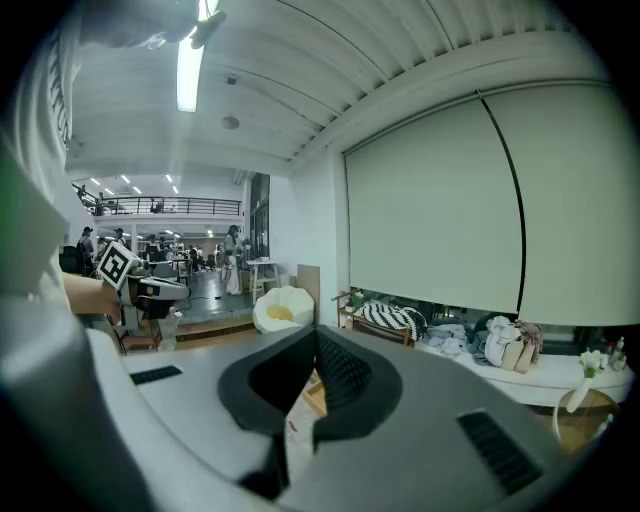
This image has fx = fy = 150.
**How far is pixel <239, 150> from me, looking through this camera in cm?**
207 cm

**Estimate how far from the lens pixel <247, 194> is. I need it in cm.**
520 cm

**how far between pixel <239, 150> and pixel <427, 305>
I need it in cm.**
344 cm

**depth of pixel <202, 217>
I need it in cm.**
455 cm

**Which of these two is further from the camera: pixel <285, 241>, pixel <238, 385>?**
pixel <285, 241>

